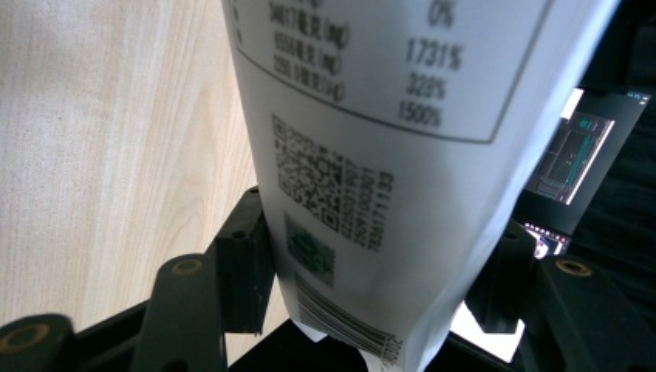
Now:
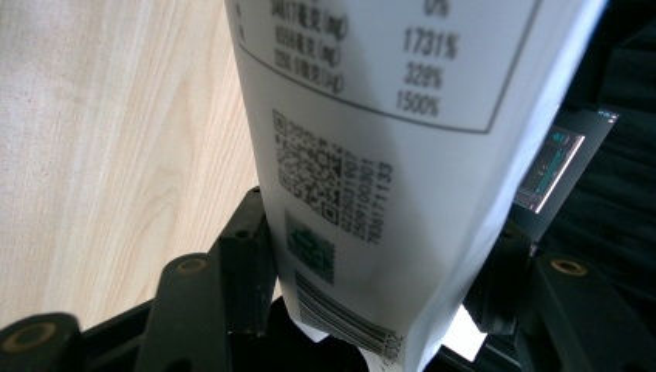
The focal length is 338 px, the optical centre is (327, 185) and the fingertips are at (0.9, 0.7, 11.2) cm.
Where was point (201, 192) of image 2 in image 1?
[226, 201]
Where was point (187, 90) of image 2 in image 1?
[207, 99]
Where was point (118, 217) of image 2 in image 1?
[147, 229]
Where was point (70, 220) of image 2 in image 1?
[103, 234]
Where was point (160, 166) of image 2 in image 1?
[184, 176]
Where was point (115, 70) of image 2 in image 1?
[137, 84]
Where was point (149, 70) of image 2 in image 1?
[170, 82]
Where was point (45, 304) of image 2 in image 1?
[84, 317]
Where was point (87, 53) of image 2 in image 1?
[111, 69]
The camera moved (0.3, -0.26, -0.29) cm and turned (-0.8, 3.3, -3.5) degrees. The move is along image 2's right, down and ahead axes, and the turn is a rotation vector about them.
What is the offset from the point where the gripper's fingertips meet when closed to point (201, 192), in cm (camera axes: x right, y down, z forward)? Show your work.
In image 1: (226, 201)
Lens distortion: small
Without the rotation = (226, 201) rotated by (0.8, -3.3, 3.5) degrees = (204, 190)
Shift in x = 204 − 201 = 3 px, too small to triangulate
Depth ≈ 25.8 cm
Right of the camera = (x − centre x) × depth / focal length = (201 − 327) × 25.8 / 338 = -9.6 cm
Down from the camera = (y − centre y) × depth / focal length = (192 − 185) × 25.8 / 338 = 0.5 cm
Offset = (right, down, depth) − fingertips = (-9.6, 0.5, 25.8) − (0.9, 0.7, 11.2) = (-10.5, -0.2, 14.6) cm
Is that point where the fingertips would close? no
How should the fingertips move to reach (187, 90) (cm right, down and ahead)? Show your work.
In image 1: (207, 99)
Lens distortion: small
Without the rotation = (207, 99) rotated by (0.8, -3.3, 3.5) degrees = (190, 84)
Shift in y = 84 − 90 = -6 px, too small to triangulate
Depth ≈ 20.4 cm
Right of the camera = (x − centre x) × depth / focal length = (187 − 327) × 20.4 / 338 = -8.4 cm
Down from the camera = (y − centre y) × depth / focal length = (90 − 185) × 20.4 / 338 = -5.7 cm
Offset = (right, down, depth) − fingertips = (-8.4, -5.7, 20.4) − (0.9, 0.7, 11.2) = (-9.3, -6.4, 9.2) cm
Is that point where the fingertips would close? no
